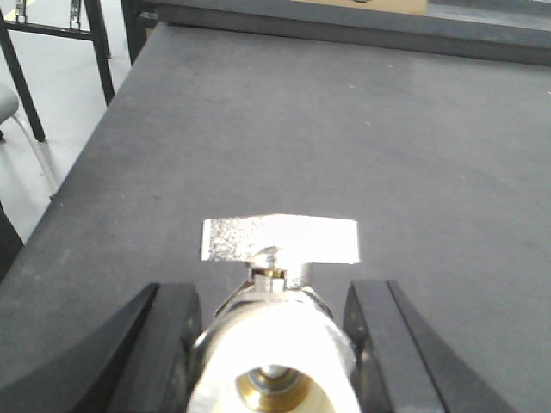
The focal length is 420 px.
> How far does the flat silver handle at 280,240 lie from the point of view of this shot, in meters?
0.122 meters.
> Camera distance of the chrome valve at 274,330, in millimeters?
95 millimeters.
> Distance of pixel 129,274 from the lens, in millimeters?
452 millimeters.
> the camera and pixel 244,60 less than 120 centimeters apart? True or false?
True.
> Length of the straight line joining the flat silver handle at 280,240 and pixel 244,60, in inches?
29.6 inches.
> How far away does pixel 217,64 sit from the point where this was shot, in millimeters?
827 millimeters.
